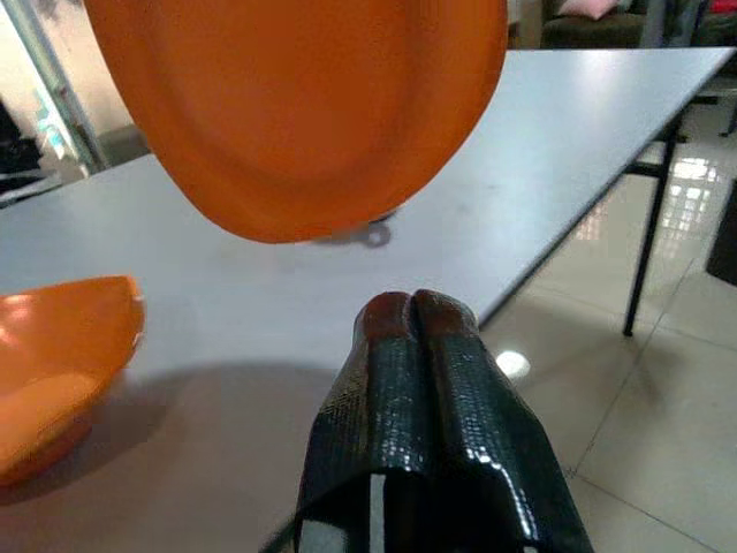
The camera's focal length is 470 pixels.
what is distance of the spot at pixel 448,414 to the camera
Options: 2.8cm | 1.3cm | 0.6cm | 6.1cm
6.1cm
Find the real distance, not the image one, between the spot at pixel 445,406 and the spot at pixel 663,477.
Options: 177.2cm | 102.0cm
102.0cm
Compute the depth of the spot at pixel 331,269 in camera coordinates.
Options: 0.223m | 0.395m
0.395m
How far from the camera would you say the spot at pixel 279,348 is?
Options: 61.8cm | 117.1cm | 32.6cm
32.6cm
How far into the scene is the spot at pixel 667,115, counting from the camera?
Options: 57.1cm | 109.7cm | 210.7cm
57.1cm
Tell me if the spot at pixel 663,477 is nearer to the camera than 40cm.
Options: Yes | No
No
